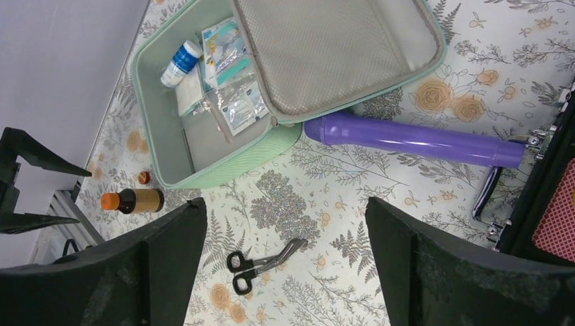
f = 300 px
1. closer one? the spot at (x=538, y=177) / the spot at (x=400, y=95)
The spot at (x=538, y=177).
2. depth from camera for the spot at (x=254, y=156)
Around 415mm.
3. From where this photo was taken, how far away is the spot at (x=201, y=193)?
Around 521mm.
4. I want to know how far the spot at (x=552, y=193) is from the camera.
Around 275mm.
